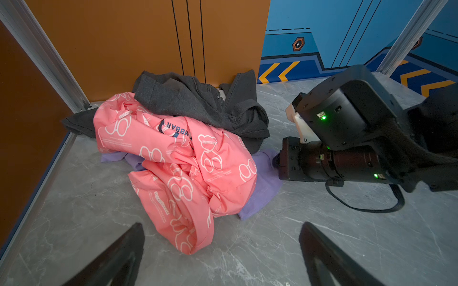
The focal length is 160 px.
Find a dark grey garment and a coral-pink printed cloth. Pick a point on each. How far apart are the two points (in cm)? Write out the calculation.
Dark grey garment: pixel (78, 123), depth ≈ 39.7 cm
Coral-pink printed cloth: pixel (182, 147), depth ≈ 25.4 cm
Gap in the image plane ≈ 29.9 cm
Depth gap = 39.7 − 25.4 = 14.3 cm
Straight-line distance = √(gap in the image plane² + depth gap²) = √(29.9² + 14.3²) = 33.1 cm
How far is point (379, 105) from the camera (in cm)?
15.2
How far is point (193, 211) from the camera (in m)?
0.213
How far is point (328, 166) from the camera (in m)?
0.226
